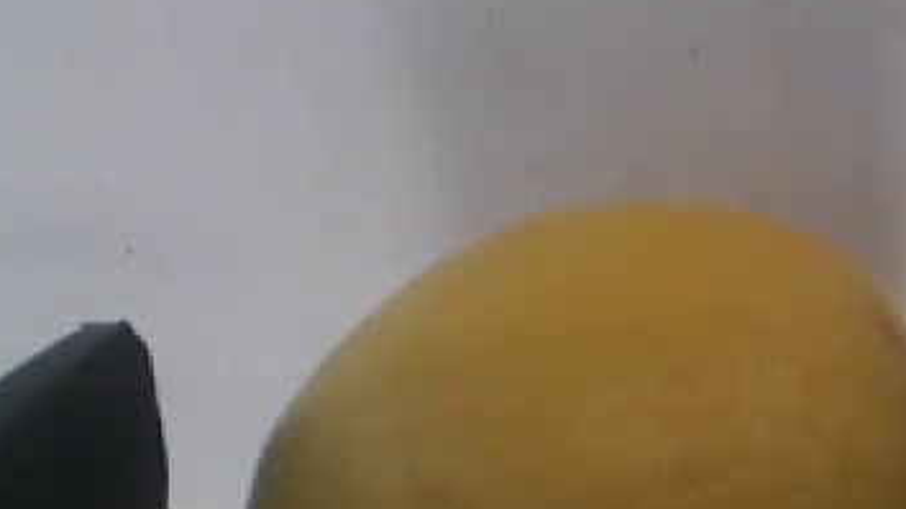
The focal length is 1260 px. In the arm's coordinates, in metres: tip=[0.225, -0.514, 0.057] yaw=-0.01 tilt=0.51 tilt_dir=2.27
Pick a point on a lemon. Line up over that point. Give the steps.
Lemon: pixel (628, 489)
Spot straight below the gripper: (640, 409)
Offset right in the picture ≈ 0.009 m
Offset up in the picture ≈ 0.002 m
Picture right, in the arm's axes = (cos(yaw), sin(yaw)) = (cos(-0.01), sin(-0.01)) = (1.000, -0.010)
Picture up, in the arm's axes = (-sin(yaw), cos(yaw)) = (0.010, 1.000)
Move = offset right · picture right + offset up · picture up = 0.009 · (1.000, -0.010) + 0.002 · (0.010, 1.000) = (0.009, 0.002) m
New position = tip + move = (0.225, -0.514) + (0.009, 0.002) = (0.234, -0.512) m
Length of the move = √(0.009² + 0.002²) = 0.009 m
Lined up before the move (within 0.02 m)? 0.009 < 0.02, so yes
